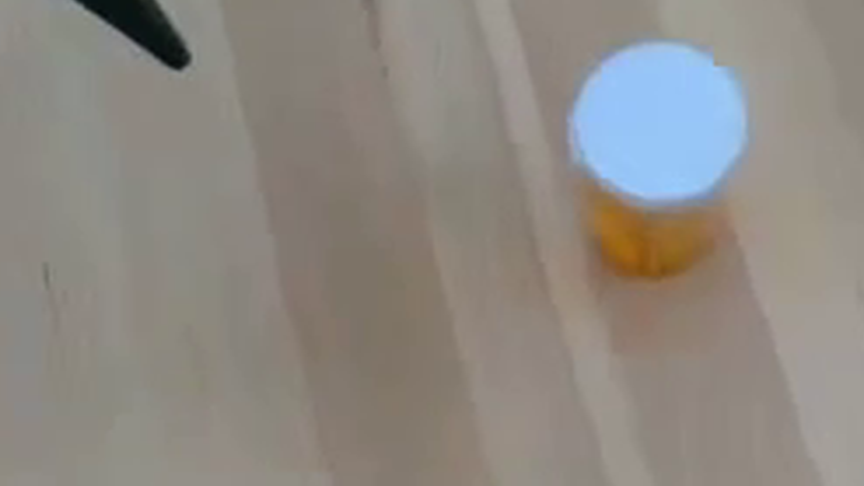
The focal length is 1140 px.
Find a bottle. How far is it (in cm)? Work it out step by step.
Pixel: (655, 155)
Edge pixels: (571, 159), (739, 159)
Span in the image = 739 − 571 = 168 px
Actual span ≈ 4.3 cm
Distance from the camera = focal length × actual span / span in the image = 1140 × 4.3 / 168 = 29.2 cm
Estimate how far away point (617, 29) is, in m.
0.377
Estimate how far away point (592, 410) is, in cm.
34.6
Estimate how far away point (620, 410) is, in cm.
34.5
